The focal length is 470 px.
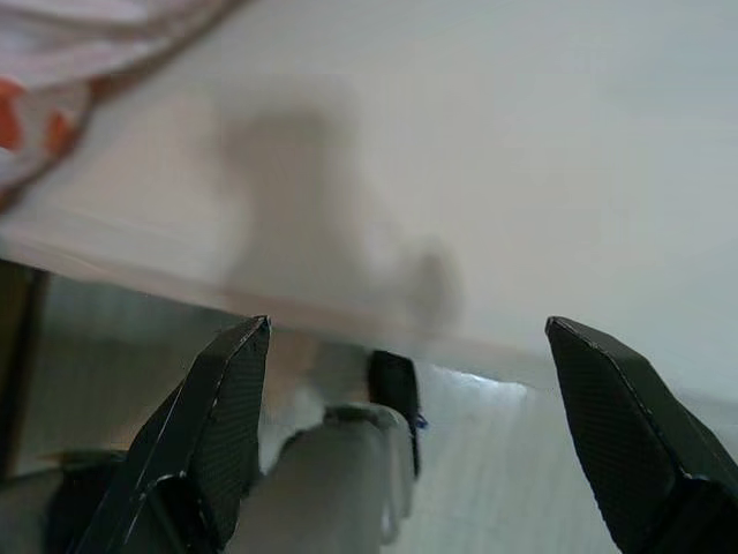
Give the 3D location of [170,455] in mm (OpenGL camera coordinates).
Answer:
(-29, -27, -66)

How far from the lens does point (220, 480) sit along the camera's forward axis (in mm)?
74

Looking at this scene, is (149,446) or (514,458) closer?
(149,446)

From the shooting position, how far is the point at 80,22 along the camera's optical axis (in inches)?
7.91

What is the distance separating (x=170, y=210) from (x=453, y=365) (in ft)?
0.480

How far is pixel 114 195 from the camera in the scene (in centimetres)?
21.9

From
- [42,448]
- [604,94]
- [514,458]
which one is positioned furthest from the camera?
[42,448]

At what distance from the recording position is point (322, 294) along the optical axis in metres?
0.199

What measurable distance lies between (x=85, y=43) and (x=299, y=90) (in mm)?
106

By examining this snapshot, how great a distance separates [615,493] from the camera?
79 mm

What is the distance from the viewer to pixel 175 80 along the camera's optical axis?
0.691 feet

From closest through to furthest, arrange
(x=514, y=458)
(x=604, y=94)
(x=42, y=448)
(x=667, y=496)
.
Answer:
(x=667, y=496) < (x=604, y=94) < (x=514, y=458) < (x=42, y=448)

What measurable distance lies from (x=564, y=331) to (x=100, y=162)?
0.718 ft

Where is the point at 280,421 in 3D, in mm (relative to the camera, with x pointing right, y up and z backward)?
(-136, -235, -706)

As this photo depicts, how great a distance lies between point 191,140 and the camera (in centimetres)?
20.9

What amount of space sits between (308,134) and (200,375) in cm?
14.3

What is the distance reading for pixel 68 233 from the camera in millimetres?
227

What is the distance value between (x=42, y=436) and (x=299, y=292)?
918 millimetres

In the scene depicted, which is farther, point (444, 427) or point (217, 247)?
point (444, 427)

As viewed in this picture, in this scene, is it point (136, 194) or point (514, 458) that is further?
point (514, 458)

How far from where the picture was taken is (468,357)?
0.191 meters

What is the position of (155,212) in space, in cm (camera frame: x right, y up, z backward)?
(-10.0, 2.7, -21.4)
